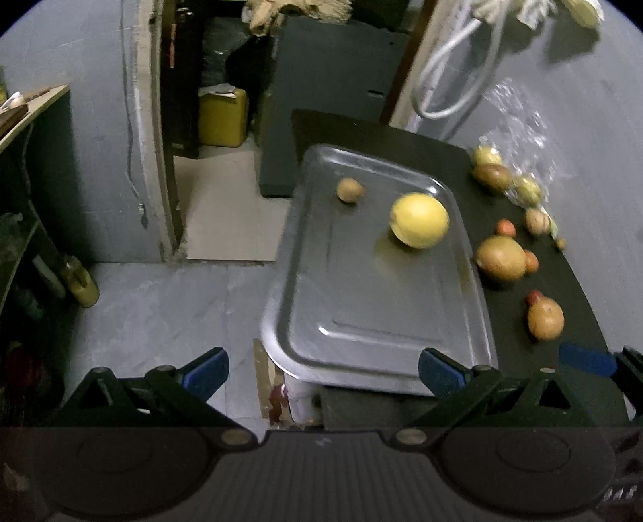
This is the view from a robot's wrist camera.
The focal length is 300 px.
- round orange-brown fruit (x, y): (545, 317)
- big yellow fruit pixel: (419, 221)
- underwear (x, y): Can't see any underwear.
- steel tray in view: Yep.
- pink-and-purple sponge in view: Nope.
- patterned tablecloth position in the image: Not found.
